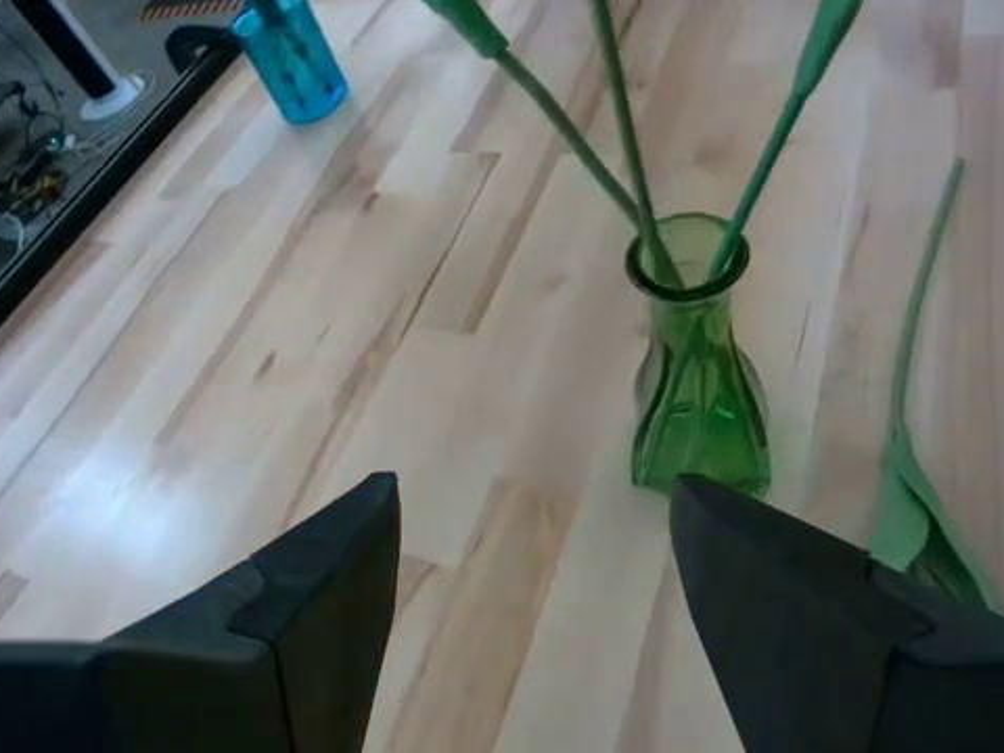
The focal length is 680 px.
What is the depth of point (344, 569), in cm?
7.5
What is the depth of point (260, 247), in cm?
49.0
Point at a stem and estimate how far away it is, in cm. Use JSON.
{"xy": [668, 270], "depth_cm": 20.7}
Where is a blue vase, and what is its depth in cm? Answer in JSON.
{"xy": [310, 93], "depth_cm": 55.7}
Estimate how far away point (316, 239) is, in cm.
47.6
